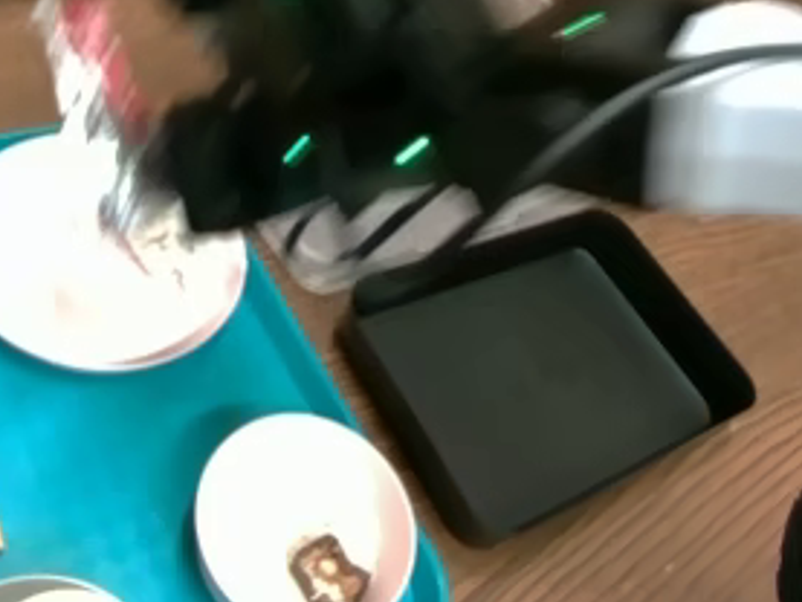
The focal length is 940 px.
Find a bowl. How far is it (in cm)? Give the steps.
Position in the image: (296, 484)
Endpoints: (195, 528), (415, 528)
Span in pixels = 415 − 195 = 220 px
True span ≈ 12.1 cm
Depth = focal length × true span ÷ span in pixels = 940 × 12.1 ÷ 220 = 51.7 cm
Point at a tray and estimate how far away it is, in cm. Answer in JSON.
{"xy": [91, 441], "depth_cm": 52.9}
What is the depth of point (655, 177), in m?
0.317
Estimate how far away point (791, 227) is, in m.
0.890
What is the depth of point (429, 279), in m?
0.675
